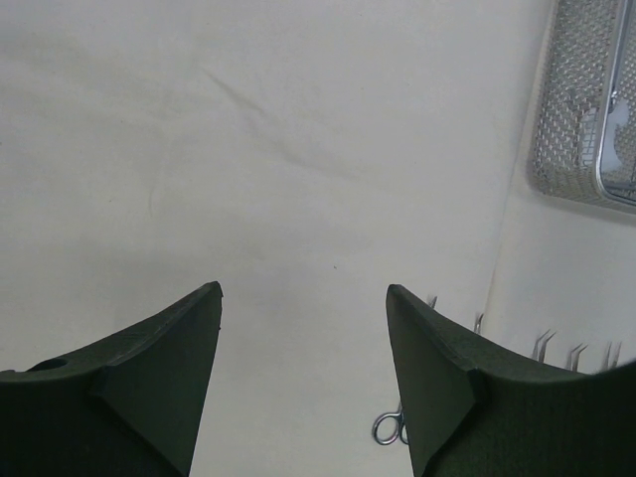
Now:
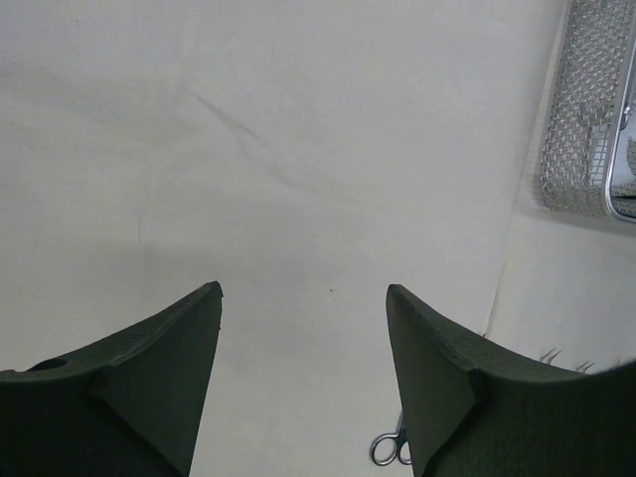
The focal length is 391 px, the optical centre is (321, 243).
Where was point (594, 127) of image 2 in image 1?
[584, 111]
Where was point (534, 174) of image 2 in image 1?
[527, 159]
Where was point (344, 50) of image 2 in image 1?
[347, 33]
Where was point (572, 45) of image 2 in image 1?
[561, 36]
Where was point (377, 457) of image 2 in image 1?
[379, 436]
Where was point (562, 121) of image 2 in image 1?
[553, 108]
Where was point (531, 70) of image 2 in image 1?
[523, 59]
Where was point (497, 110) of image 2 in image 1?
[491, 97]
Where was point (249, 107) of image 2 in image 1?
[257, 85]
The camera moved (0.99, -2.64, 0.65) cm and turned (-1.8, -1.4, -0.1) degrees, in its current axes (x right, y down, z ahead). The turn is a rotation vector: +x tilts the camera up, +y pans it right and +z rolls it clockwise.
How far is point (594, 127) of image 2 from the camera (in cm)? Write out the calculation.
Match in image 1: (584, 111)
Lens distortion: small
Corrected for the turn = (584, 111) rotated by (1.8, 1.4, 0.1) degrees = (601, 95)
Parallax in y = 95 - 127 = -32 px
Pixels from centre = 95 - 243 = -148 px
Depth = (focal length · move down - pixels from centre · move ahead) / parallax = (391 · (-2.64) - (-148) · 0.65) / (-32) = (-1032.24 - (-96.2)) / (-32) = -936.04 / (-32) = 29.3 cm
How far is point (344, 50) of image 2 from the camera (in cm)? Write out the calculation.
Match in image 1: (347, 33)
Lens distortion: small
Corrected for the turn = (347, 33) rotated by (1.8, 1.4, 0.1) degrees = (358, 17)
Parallax in y = 17 - 50 = -33 px
Pixels from centre = 17 - 243 = -226 px
Depth = (focal length · move down - pixels from centre · move ahead) / parallax = (391 · (-2.64) - (-226) · 0.65) / (-33) = (-1032.24 - (-146.9)) / (-33) = -885.34 / (-33) = 26.8 cm
